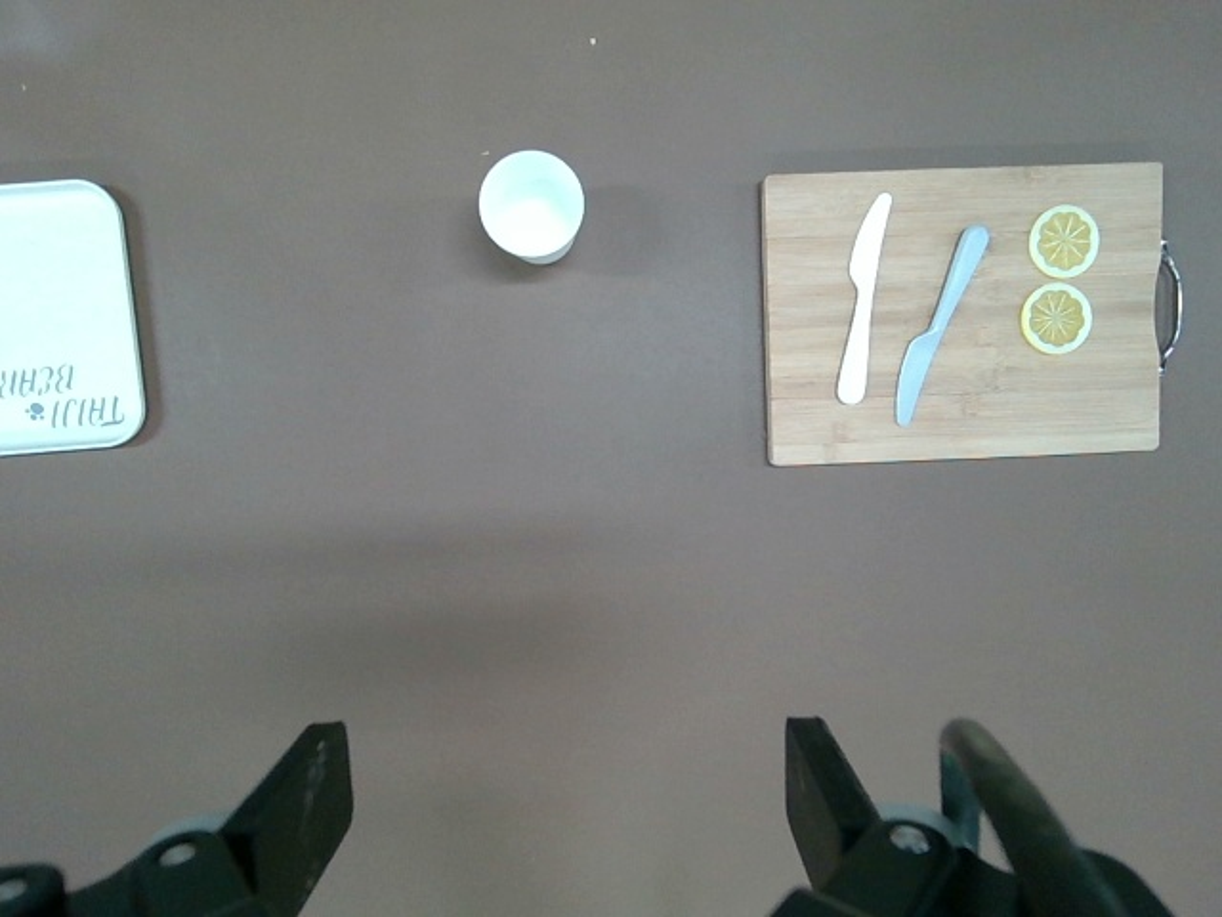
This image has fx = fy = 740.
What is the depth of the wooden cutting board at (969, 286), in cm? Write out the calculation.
True span ≈ 24.0 cm
Edge pixels: (966, 169), (975, 459)
Span in pixels = √((975 − 966)² + (459 − 169)²) = 290 px
Depth = focal length × true span / span in pixels = 740 × 24.0 / 290 = 61.2 cm
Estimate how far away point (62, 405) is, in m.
0.621
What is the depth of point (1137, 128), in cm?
61.3
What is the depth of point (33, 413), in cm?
62.1
